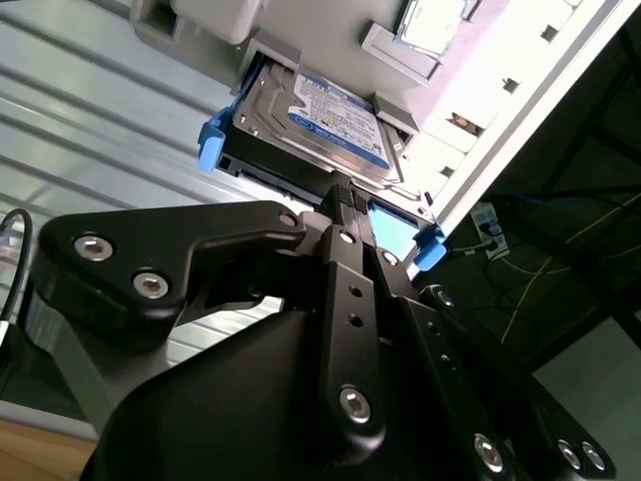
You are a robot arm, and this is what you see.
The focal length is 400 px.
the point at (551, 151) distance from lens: 114 centimetres
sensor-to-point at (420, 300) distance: 12 centimetres
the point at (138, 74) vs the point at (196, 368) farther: The point at (138, 74)
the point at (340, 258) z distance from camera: 11 centimetres
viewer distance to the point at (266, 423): 6 centimetres
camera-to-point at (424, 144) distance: 33 centimetres
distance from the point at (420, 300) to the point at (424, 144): 23 centimetres
